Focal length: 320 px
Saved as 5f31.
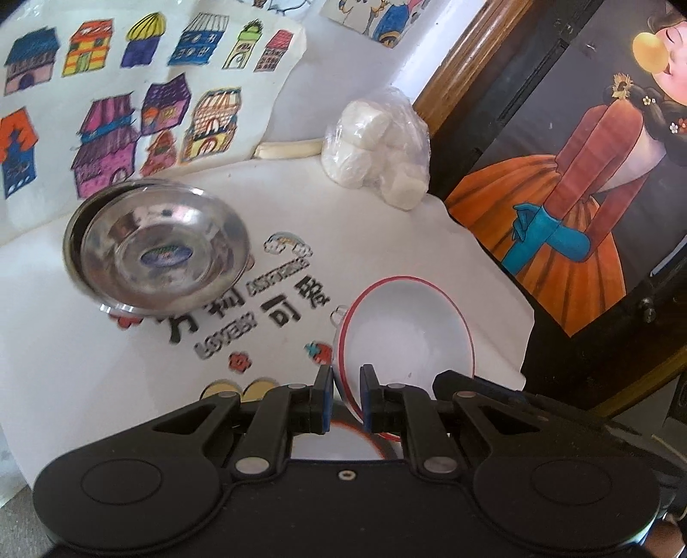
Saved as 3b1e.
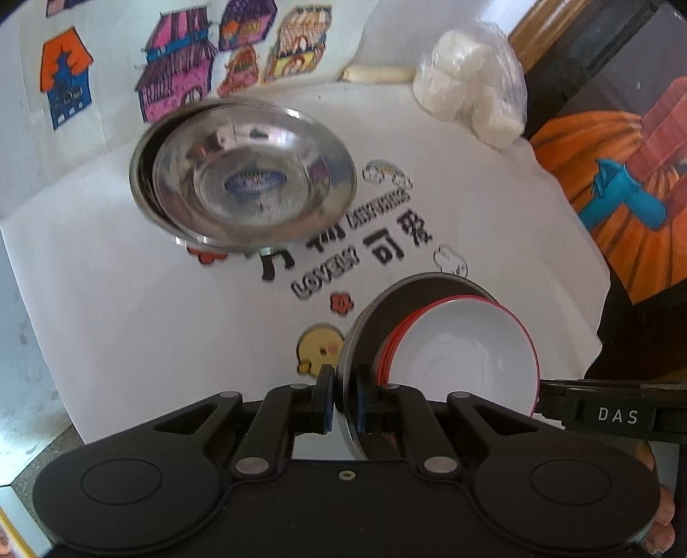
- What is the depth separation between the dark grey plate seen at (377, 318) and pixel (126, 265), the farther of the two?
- ~3.6cm
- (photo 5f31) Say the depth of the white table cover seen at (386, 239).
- ~47.7cm
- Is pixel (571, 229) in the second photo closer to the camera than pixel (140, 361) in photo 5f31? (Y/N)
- N
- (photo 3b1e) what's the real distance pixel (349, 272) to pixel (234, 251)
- ~9.7cm
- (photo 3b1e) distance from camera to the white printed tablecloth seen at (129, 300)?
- ~18.0cm
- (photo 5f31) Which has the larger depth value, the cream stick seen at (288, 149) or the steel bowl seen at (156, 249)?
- the cream stick
